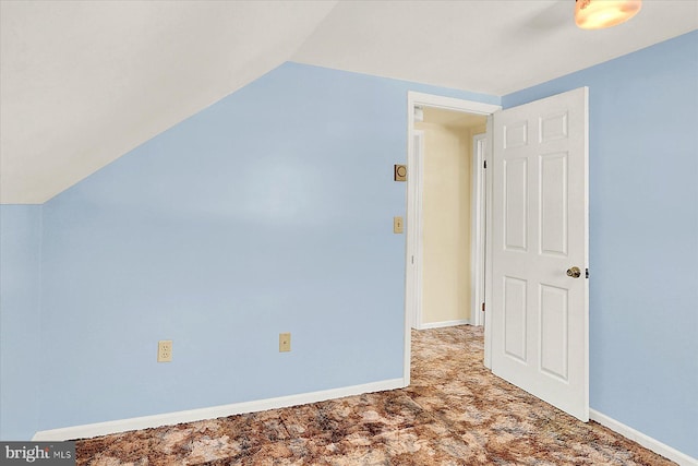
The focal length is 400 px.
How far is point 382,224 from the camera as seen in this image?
286 centimetres

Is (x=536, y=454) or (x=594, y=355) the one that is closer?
(x=536, y=454)

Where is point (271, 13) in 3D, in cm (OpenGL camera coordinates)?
(-28, 80, -146)

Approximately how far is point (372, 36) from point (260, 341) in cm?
193

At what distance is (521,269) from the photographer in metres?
2.92

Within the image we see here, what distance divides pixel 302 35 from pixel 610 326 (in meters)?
2.47

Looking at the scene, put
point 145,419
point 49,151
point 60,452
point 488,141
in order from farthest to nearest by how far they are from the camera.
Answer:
1. point 488,141
2. point 145,419
3. point 60,452
4. point 49,151

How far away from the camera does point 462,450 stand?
2.14 m

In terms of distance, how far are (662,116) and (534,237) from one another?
101cm

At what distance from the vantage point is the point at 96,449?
6.83 ft

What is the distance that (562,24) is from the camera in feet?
6.65

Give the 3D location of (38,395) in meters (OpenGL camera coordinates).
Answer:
(-1.65, -0.86, -2.12)

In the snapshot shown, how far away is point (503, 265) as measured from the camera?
10.2 feet

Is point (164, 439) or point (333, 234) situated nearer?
point (164, 439)

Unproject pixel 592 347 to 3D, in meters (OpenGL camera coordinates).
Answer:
(1.56, -0.73, -2.55)

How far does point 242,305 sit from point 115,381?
0.80 m

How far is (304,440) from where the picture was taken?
2.21m

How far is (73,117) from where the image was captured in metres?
1.21

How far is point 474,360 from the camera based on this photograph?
355 centimetres

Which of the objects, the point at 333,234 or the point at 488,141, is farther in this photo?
the point at 488,141

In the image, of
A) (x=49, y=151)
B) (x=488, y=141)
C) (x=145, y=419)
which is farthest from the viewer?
(x=488, y=141)

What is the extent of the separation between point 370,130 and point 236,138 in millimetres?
930

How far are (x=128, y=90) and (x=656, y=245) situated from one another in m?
2.64
